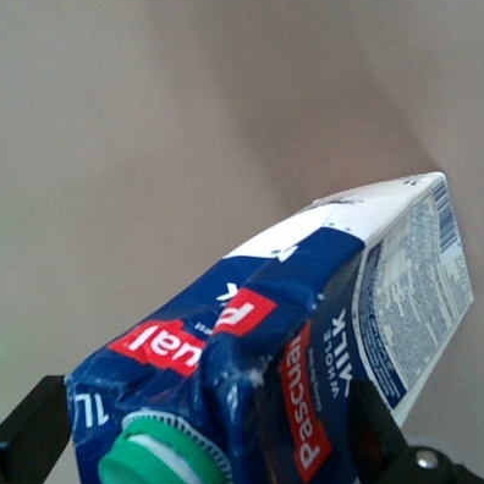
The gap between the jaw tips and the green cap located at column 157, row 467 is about 0.076 m.
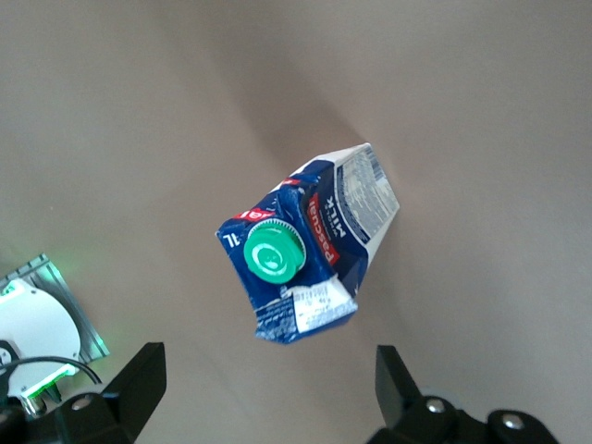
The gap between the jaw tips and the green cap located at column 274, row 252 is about 0.048 m.
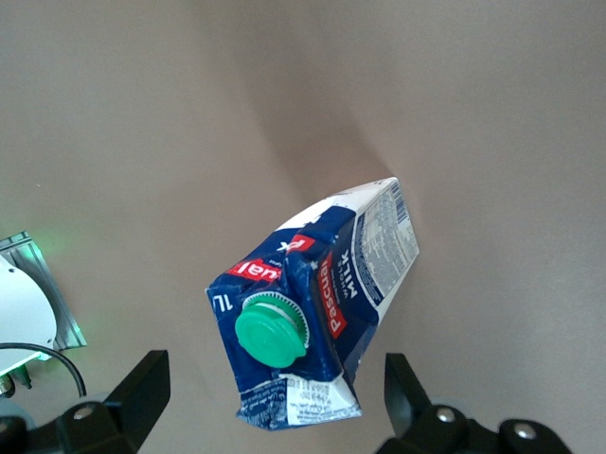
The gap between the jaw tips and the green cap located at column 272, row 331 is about 0.025 m.
